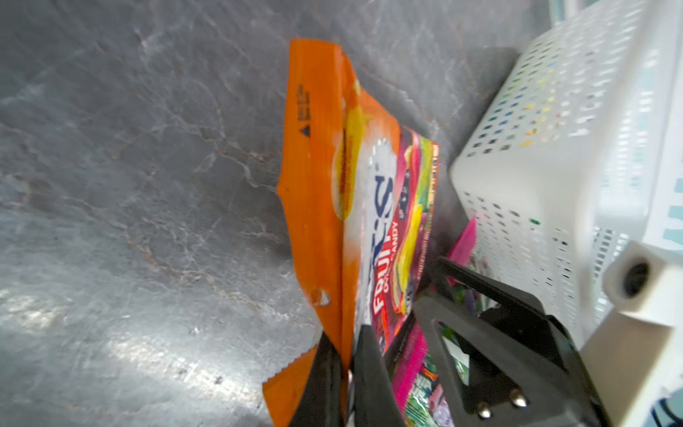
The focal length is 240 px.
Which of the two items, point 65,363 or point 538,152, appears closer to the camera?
point 65,363

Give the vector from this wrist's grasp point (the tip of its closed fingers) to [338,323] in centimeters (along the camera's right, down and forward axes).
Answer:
(-0.2, -1.6, -1.9)

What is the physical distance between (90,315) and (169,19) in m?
0.118

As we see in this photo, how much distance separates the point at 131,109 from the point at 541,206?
217 mm

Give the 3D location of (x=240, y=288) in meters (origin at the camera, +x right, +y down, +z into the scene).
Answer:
(-0.057, 0.042, 0.130)

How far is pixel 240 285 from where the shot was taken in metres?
0.130

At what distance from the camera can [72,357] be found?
0.096 m

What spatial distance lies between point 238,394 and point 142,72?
0.525ft

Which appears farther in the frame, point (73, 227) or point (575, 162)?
point (575, 162)

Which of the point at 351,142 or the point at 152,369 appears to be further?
the point at 152,369

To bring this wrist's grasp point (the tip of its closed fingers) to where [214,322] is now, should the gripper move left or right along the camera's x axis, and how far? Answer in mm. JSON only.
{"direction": "left", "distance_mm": 69}

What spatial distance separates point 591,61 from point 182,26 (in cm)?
25.2

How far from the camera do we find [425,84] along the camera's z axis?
7.35 inches

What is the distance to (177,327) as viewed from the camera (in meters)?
0.116

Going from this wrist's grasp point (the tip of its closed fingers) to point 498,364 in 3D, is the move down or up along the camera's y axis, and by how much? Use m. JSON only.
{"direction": "down", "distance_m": 0.029}

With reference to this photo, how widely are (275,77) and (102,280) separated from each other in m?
0.114

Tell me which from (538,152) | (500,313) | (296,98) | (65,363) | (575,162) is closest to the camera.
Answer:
(296,98)

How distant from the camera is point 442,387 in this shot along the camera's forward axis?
14.8 centimetres

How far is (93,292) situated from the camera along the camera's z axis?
9.7cm

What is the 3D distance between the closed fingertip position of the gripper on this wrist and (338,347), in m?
0.019

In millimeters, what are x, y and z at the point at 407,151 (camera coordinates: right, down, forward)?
(32, -27, 123)

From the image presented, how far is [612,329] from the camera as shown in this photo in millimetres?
130

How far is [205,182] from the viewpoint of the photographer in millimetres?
113

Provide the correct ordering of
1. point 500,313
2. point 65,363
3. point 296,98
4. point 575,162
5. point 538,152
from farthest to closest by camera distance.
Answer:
point 500,313, point 538,152, point 575,162, point 65,363, point 296,98

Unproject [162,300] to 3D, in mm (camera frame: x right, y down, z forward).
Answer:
(-85, 41, 111)

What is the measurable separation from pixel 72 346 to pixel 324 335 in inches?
4.06

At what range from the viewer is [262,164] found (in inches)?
5.00
